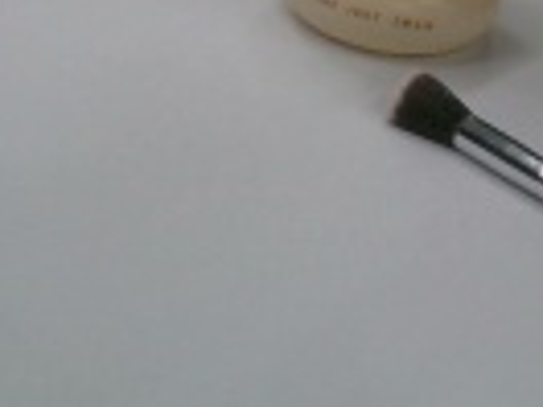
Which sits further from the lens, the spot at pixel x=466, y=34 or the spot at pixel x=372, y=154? the spot at pixel x=466, y=34
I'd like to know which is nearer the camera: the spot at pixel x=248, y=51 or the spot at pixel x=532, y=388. the spot at pixel x=532, y=388
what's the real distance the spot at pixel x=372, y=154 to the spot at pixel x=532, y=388 around 11.1 cm
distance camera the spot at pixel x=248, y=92 around 35.6 cm
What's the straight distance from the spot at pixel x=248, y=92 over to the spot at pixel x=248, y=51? around 3.6 cm
